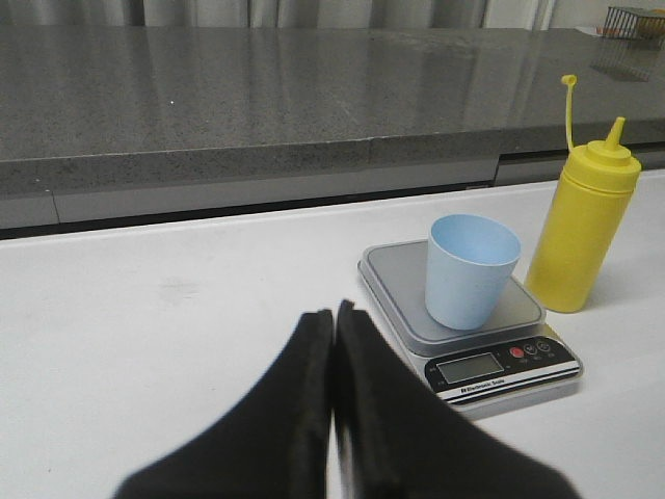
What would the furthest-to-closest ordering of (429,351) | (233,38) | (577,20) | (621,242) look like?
(577,20)
(233,38)
(621,242)
(429,351)

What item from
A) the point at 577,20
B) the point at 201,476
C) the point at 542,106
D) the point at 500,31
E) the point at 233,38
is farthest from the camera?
the point at 577,20

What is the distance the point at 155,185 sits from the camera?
23.70 inches

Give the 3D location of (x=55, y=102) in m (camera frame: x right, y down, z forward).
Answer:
(-0.366, -0.164, 0.678)

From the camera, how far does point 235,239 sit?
612 millimetres

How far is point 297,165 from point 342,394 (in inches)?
21.65

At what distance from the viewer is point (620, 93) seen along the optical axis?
0.90 metres

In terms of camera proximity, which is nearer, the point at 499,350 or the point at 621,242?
the point at 499,350

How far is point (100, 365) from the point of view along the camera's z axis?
441mm

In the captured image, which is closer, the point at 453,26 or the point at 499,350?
the point at 499,350

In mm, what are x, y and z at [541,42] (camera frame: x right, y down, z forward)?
(491, -434, 1210)

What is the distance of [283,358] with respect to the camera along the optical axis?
9.8 cm

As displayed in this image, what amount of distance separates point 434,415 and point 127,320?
0.47 metres

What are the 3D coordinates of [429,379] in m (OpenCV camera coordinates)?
(0.080, 0.128, 0.426)

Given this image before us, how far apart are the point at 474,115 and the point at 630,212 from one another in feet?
0.85

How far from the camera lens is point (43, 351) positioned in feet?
1.47

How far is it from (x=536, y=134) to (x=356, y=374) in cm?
72.4

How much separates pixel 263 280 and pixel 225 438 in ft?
1.60

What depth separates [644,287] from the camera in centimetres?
58.5

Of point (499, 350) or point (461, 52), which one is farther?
point (461, 52)

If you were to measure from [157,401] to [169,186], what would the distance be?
0.28 metres

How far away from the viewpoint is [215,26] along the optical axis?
3.697 ft

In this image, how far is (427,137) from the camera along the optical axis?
67.9 cm
